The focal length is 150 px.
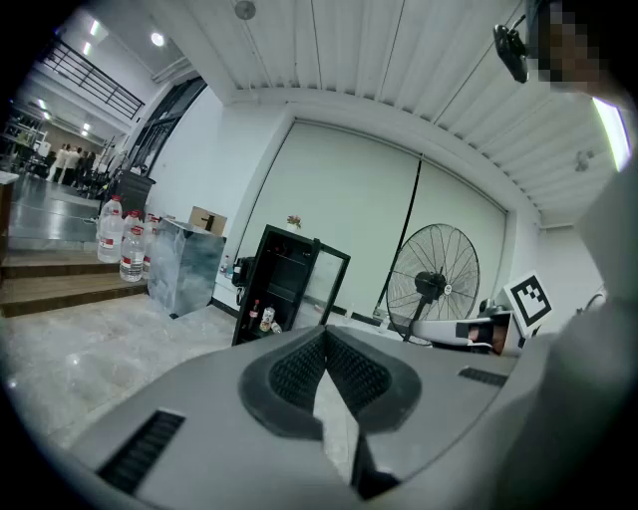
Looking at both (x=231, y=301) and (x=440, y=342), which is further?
(x=231, y=301)

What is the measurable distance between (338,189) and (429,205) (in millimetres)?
1100

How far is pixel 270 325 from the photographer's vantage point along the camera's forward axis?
1102 mm

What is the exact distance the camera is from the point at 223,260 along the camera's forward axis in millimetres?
1504

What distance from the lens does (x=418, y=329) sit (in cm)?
15.8

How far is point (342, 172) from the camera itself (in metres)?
1.599

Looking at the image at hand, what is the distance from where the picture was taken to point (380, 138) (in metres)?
1.557

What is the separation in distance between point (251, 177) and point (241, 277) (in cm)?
108.7

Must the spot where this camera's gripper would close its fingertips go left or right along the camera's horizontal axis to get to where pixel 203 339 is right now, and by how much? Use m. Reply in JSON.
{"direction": "left", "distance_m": 0.987}

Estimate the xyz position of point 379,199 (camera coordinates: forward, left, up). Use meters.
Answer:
(1.560, -0.651, 0.606)

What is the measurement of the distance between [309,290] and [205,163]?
2108mm

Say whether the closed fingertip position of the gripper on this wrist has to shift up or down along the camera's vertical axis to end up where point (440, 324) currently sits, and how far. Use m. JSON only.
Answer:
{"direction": "down", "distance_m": 0.032}

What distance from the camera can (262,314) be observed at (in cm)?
111.2

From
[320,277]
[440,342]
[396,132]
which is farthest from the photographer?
[396,132]

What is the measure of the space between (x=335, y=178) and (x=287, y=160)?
2.141ft

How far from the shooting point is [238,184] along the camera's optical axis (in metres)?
1.480

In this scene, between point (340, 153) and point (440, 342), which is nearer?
point (440, 342)

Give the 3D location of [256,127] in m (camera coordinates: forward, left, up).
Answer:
(1.490, 0.819, 1.623)

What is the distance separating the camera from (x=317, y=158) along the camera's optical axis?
1.629 m

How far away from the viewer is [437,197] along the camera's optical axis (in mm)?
1504

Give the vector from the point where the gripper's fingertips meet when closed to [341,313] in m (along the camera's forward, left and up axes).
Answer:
(1.453, -0.215, -0.596)

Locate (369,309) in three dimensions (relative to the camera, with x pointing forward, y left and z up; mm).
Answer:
(1555, -532, -613)

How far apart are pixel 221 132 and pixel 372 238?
8.079ft

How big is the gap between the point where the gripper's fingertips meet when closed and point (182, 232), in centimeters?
142.4

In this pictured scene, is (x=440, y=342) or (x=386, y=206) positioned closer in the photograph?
(x=440, y=342)

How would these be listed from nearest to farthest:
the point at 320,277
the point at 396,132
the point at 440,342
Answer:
the point at 440,342, the point at 320,277, the point at 396,132

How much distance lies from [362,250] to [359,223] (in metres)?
0.293
